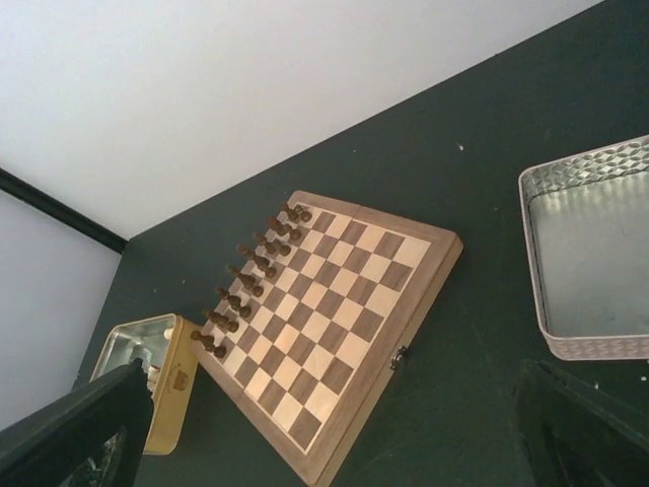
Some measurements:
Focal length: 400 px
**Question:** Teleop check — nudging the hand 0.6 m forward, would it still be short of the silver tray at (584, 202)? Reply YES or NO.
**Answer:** NO.

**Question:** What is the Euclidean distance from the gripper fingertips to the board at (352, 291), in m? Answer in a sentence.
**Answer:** From the fingertips, the distance to the board at (352, 291) comes to 0.362 m.

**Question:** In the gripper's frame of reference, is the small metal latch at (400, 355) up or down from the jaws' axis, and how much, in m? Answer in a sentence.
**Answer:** The gripper's vertical error to the small metal latch at (400, 355), expressed in its own frame, is 0.201 m down.

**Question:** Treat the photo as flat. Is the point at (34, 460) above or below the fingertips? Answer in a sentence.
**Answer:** In the photo, the point at (34, 460) is below the fingertips.

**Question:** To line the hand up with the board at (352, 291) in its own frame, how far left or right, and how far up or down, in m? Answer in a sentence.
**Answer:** To line the gripper up with the board at (352, 291) in its own frame, it should move 0.028 m right and 0.175 m down.

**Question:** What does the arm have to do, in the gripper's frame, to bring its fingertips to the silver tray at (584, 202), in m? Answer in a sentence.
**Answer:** In the gripper's own frame, the offset from the fingertips to the silver tray at (584, 202) is 0.245 m right, 0.056 m down and 0.289 m forward.

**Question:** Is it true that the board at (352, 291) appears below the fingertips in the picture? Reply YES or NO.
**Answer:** NO.

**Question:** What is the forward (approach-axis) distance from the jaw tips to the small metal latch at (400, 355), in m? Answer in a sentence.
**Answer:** Along where the gripper points, the separation between its tips and the small metal latch at (400, 355) is 0.238 m.

